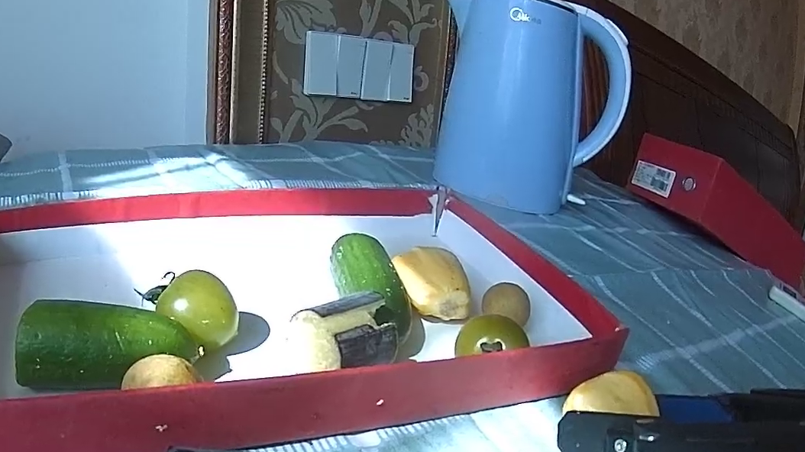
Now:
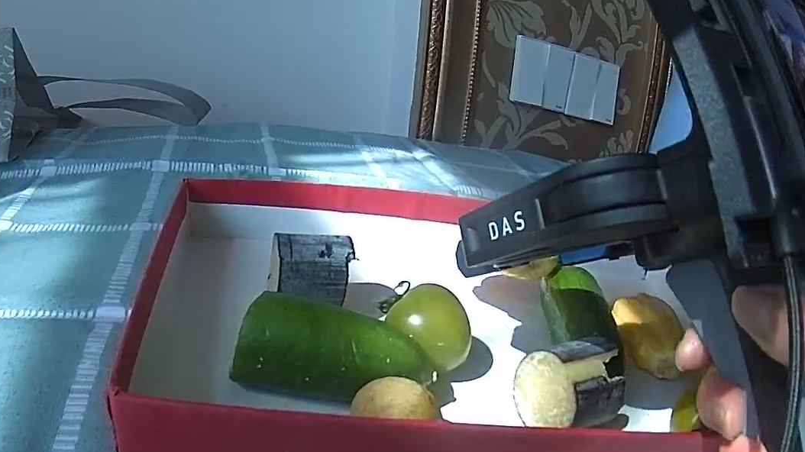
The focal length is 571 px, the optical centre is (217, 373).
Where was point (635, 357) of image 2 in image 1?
[417, 306]
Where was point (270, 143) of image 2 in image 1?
[67, 170]
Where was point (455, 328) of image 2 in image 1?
[217, 305]
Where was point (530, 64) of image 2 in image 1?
[321, 57]
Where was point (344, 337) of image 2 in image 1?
[107, 329]
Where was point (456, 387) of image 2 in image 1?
[232, 359]
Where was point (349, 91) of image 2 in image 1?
[146, 108]
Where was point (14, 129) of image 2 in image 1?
out of view
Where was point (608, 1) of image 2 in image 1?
out of view
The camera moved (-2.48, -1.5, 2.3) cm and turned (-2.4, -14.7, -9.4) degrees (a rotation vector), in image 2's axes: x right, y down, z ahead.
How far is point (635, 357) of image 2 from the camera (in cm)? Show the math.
Match in image 1: (417, 306)
Lens distortion: too large to triangulate
Estimated depth ~ 22.0 cm
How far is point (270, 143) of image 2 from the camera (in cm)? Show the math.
Match in image 1: (67, 170)
Lens distortion: too large to triangulate
Estimated depth ~ 49.0 cm
